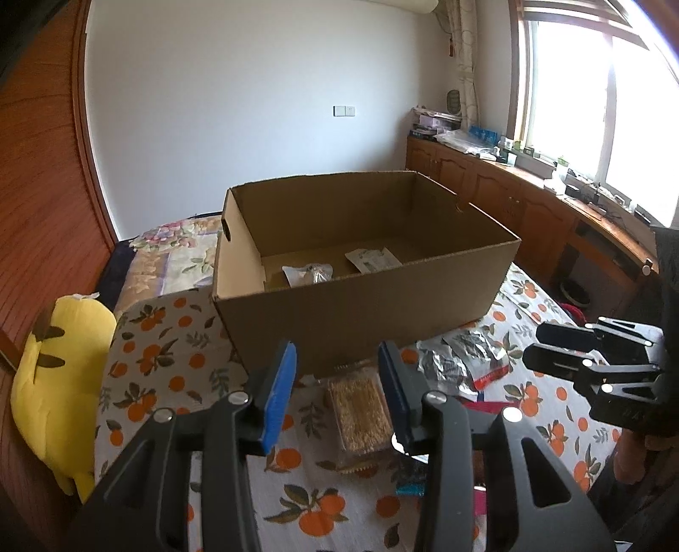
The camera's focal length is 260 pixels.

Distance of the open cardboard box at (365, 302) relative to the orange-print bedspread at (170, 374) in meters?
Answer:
Roughly 0.23 m
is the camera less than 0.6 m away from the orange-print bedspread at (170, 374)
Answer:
Yes
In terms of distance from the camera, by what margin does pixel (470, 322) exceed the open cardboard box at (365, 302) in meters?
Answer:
Roughly 0.10 m
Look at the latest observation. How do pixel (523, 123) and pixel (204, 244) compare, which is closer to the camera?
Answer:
Pixel (204, 244)
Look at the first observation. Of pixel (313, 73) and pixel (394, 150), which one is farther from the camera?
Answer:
Pixel (394, 150)
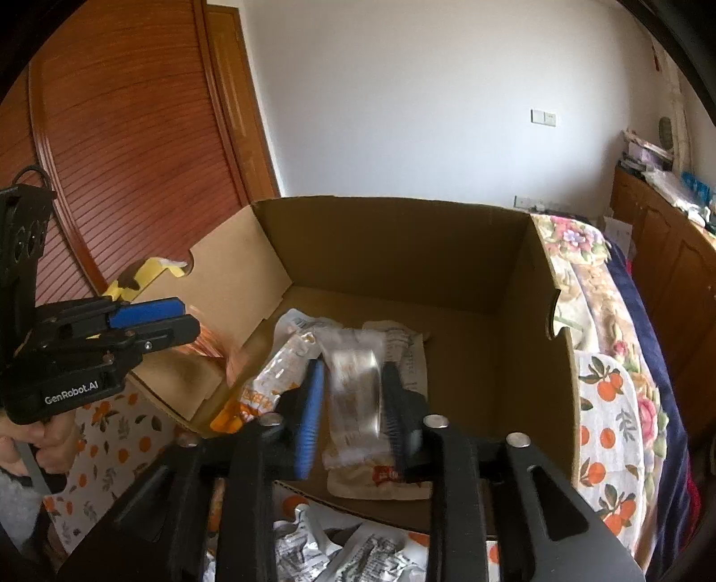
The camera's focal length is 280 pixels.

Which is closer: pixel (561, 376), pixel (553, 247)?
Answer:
Pixel (561, 376)
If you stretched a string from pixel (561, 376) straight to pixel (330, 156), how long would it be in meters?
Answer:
Roughly 2.04 m
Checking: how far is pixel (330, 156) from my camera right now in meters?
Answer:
Roughly 1.83 m
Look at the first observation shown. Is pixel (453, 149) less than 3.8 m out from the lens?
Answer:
Yes
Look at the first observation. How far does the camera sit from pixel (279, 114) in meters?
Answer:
Roughly 1.55 m
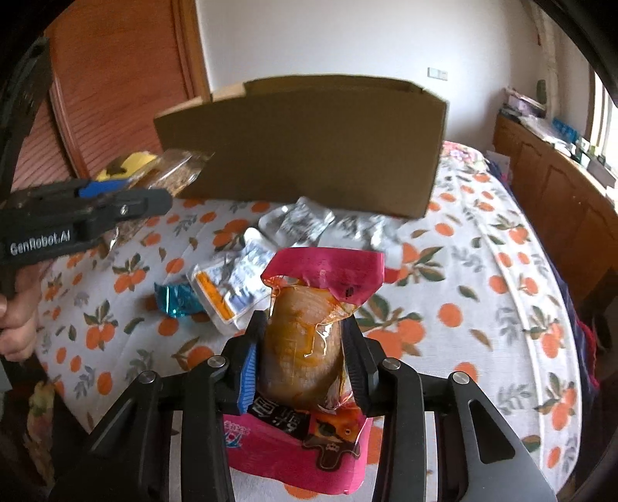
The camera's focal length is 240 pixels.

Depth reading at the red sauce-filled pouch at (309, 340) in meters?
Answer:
Roughly 0.09 m
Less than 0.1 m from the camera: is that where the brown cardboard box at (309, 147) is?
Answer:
No
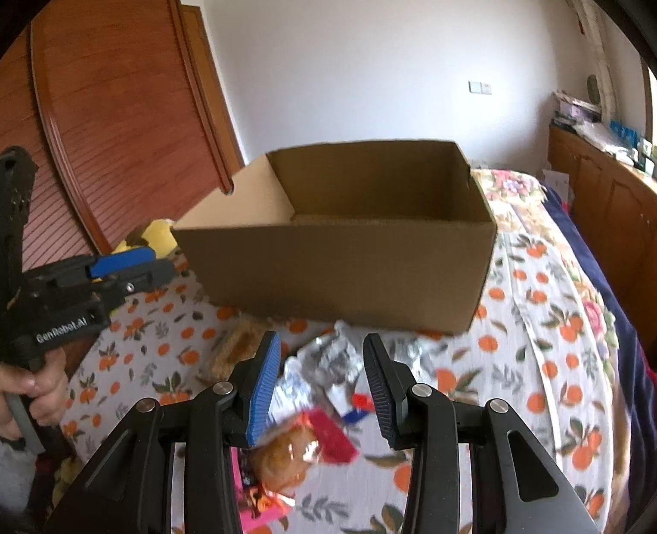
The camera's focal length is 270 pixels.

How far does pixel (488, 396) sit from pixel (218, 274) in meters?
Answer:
Roughly 0.29 m
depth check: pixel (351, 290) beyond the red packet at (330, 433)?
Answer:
Yes
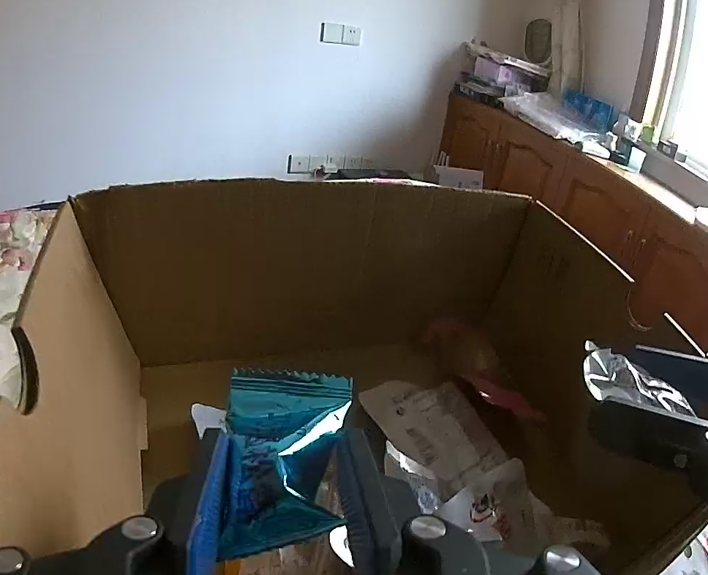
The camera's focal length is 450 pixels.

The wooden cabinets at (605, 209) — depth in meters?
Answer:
Roughly 1.35 m
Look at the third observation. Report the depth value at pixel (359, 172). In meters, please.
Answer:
Roughly 0.20 m
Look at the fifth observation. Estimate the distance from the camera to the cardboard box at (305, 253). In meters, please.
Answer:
Roughly 0.26 m
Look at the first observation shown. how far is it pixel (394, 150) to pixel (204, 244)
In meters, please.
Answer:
Roughly 1.78 m
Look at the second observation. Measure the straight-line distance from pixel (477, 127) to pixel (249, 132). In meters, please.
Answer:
Roughly 1.54 m
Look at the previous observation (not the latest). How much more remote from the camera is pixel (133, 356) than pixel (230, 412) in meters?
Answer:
Roughly 0.20 m
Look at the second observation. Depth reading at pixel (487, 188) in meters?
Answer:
Roughly 1.57 m
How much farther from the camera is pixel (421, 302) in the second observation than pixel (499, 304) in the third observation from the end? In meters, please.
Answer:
0.16 m
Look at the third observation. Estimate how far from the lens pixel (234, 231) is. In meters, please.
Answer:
Roughly 0.23 m
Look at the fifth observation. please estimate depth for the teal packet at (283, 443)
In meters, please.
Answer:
Roughly 0.11 m
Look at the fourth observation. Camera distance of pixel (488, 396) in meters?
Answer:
Roughly 0.18 m
